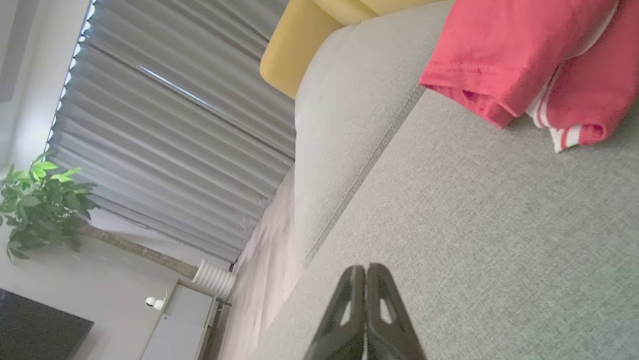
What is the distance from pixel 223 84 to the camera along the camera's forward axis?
379.0 centimetres

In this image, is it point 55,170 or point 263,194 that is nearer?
point 55,170

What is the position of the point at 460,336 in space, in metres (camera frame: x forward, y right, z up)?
(0.180, 0.074, -0.081)

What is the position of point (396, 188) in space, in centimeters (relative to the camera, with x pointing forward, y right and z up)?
(34.0, 7.0, -0.7)

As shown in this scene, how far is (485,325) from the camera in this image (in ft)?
0.560

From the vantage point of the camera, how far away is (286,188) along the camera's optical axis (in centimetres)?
365.4

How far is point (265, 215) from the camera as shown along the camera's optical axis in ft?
13.195

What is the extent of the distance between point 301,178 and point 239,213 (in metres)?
3.410

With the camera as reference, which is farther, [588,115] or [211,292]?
[211,292]

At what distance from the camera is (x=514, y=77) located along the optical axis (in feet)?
0.575

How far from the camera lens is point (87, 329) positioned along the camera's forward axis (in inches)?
104.38

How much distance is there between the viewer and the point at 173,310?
2848 millimetres

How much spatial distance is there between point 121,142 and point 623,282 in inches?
170.00

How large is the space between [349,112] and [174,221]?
3847mm

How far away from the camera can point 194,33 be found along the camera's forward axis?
364.3 centimetres

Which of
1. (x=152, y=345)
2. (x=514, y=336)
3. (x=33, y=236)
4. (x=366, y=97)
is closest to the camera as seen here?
(x=514, y=336)

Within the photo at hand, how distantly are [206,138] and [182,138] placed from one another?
0.221 metres

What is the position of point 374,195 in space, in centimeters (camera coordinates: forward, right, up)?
(38.0, 5.6, -1.6)

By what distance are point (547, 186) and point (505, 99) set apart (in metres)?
0.050

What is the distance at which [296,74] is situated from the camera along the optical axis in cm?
290.3

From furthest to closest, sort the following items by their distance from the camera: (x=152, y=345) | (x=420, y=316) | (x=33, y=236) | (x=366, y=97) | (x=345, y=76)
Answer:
(x=33, y=236) → (x=152, y=345) → (x=345, y=76) → (x=366, y=97) → (x=420, y=316)

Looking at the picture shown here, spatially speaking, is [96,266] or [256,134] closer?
[96,266]

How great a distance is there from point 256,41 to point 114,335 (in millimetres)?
2718
